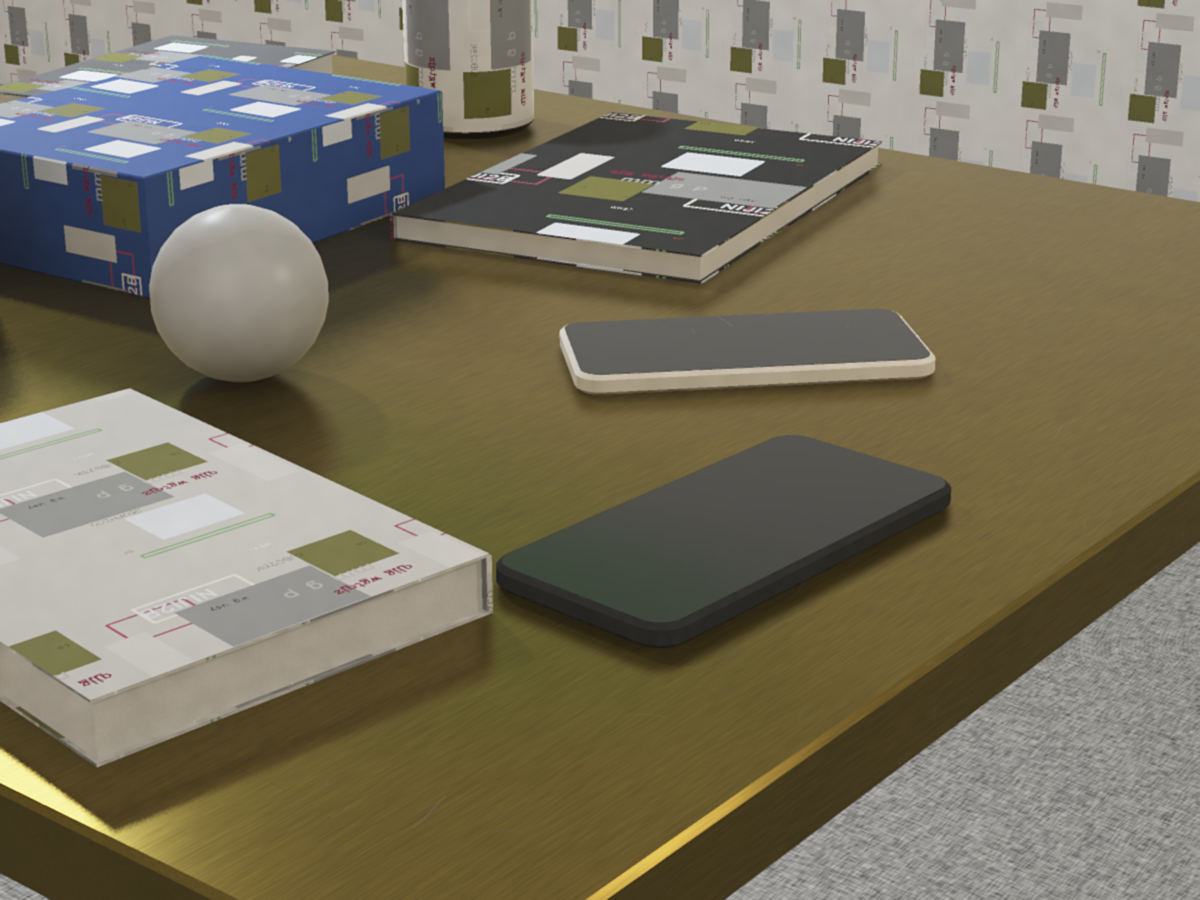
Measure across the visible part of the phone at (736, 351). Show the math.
True size ~ 14.6 cm
Edge pixels: (565, 359), (923, 343)
Apparent size = sqrt((923 - 565)**2 + (359 - 343)**2) = 358 px
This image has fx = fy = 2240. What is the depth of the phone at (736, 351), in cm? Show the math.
Distance from the camera = focal length * true size / apparent size = 2240 * 14.6 / 358 = 91.4 cm
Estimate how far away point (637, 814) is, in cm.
58.1
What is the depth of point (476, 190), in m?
1.11
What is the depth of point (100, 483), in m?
0.74
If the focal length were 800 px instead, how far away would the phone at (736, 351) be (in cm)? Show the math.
Distance from the camera = focal length * true size / apparent size = 800 * 14.6 / 358 = 32.6 cm
